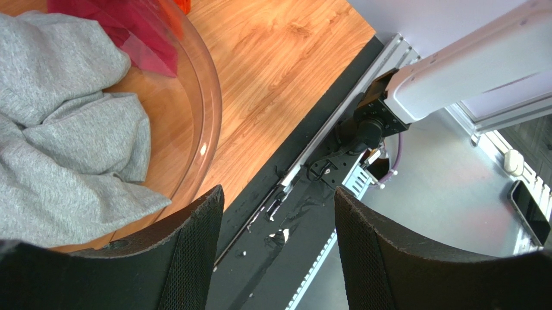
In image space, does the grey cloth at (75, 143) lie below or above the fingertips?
The grey cloth at (75, 143) appears above the fingertips in the photo.
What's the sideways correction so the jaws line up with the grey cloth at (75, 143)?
Lining my fingers up with the grey cloth at (75, 143) takes a sideways move of 19.4 cm left.
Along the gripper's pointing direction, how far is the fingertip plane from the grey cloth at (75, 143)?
Counting only the direction the gripper points, the grey cloth at (75, 143) is ahead of the jaw tips by 9.6 cm.
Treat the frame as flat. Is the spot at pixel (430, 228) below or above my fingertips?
In the frame, the spot at pixel (430, 228) is below the fingertips.
